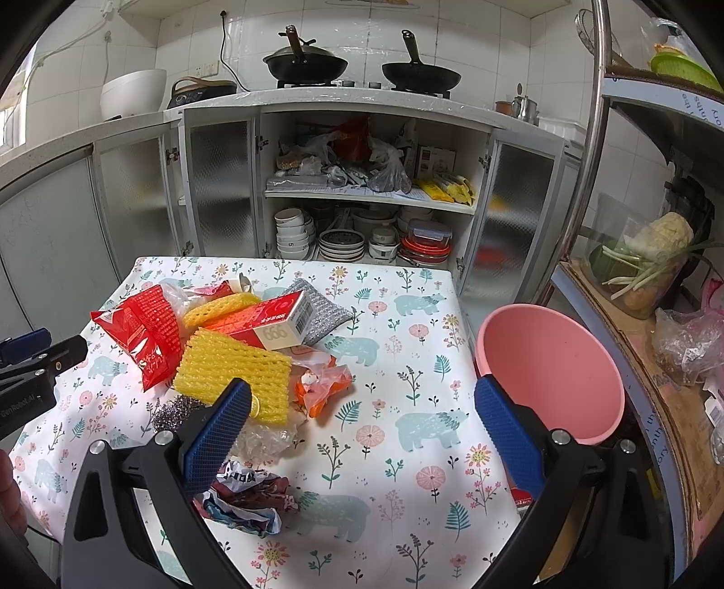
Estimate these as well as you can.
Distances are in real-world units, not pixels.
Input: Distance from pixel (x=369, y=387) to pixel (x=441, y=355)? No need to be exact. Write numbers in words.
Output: nine centimetres
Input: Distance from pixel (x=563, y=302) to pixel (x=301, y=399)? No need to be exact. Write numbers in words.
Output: fifty-three centimetres
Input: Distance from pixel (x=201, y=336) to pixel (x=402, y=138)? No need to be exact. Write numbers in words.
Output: one hundred eleven centimetres
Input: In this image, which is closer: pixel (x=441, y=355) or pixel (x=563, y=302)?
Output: pixel (x=441, y=355)
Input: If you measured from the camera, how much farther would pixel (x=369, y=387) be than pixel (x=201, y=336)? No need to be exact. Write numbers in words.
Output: eight centimetres
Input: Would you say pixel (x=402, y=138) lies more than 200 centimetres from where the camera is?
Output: nope
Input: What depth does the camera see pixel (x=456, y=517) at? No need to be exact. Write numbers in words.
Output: fifteen centimetres
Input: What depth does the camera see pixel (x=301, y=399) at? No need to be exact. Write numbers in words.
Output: twenty centimetres
